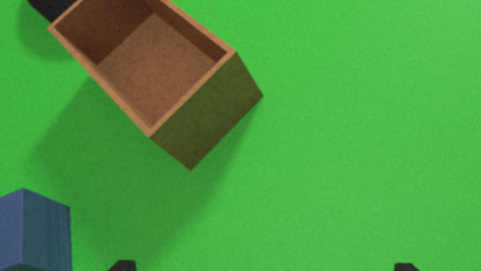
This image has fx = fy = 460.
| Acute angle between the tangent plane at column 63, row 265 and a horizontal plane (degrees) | 90 |
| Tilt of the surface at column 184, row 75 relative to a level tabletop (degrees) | 0 |
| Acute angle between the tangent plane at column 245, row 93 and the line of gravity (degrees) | 0 |
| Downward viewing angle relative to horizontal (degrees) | 59 |
